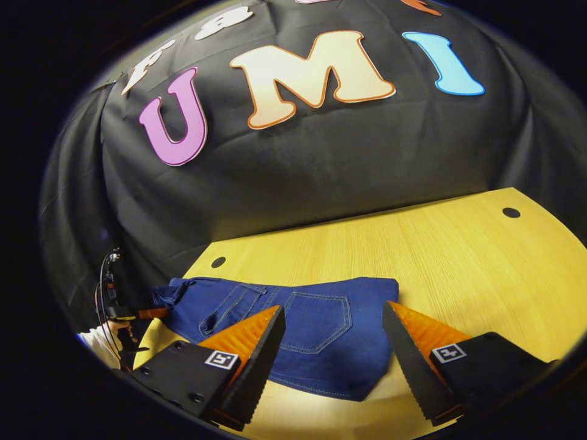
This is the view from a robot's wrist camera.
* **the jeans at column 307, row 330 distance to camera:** 23.7 centimeters
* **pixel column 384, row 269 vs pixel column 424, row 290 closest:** pixel column 424, row 290
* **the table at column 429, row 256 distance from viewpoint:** 32.0 centimeters
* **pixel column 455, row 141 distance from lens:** 34.9 centimeters
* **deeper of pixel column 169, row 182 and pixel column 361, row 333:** pixel column 169, row 182
